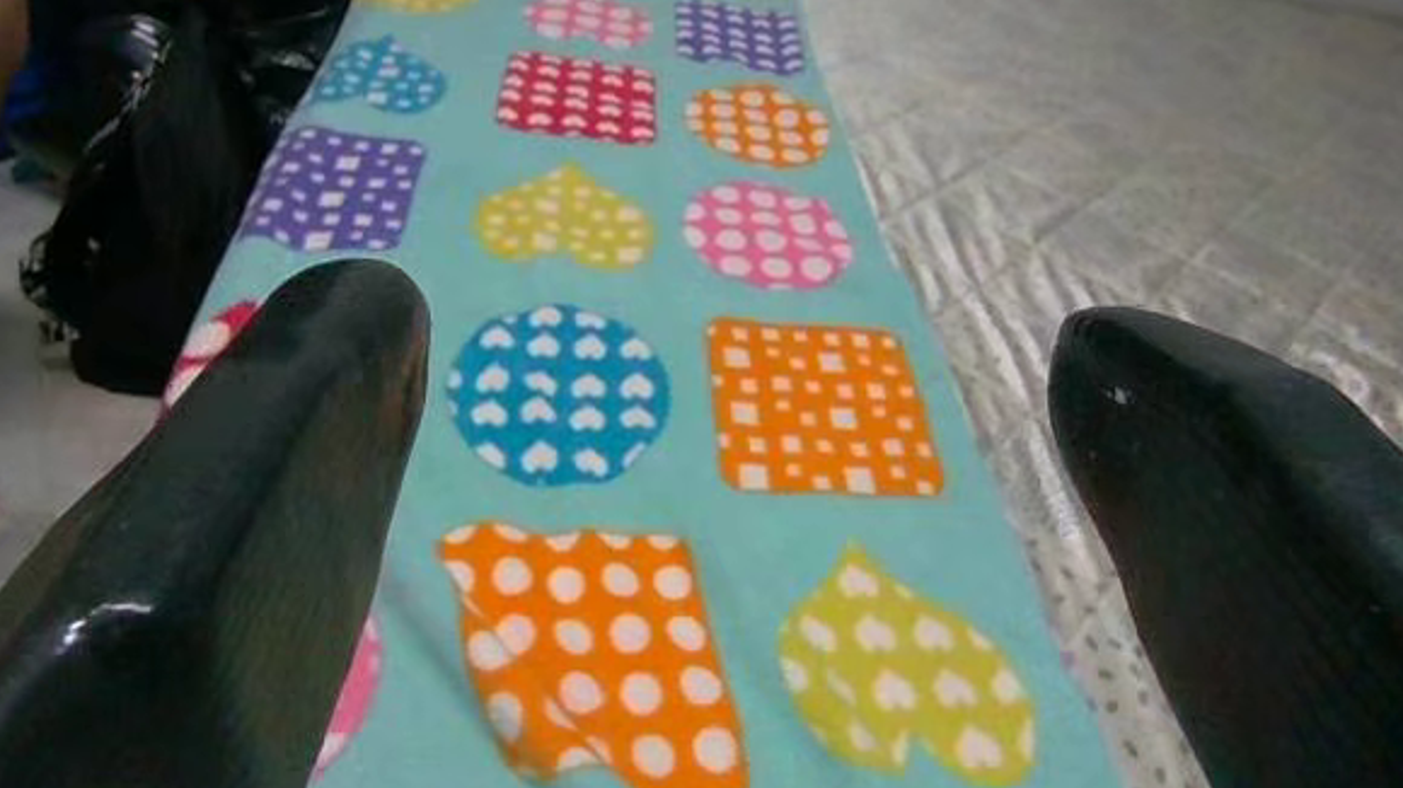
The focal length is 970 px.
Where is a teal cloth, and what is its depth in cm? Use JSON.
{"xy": [422, 777], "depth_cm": 38.5}
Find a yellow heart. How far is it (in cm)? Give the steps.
Pixel: (562, 213)
Edge pixels: (483, 205), (651, 222)
Size in the image = √((651 − 483)² + (222 − 205)²) = 169 px
Real size ≈ 12.0 cm
Distance from the camera = focal length × real size ÷ size in the image = 970 × 12.0 ÷ 169 = 68.9 cm
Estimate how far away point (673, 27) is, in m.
0.955
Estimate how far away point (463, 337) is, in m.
0.583
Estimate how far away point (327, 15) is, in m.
0.912
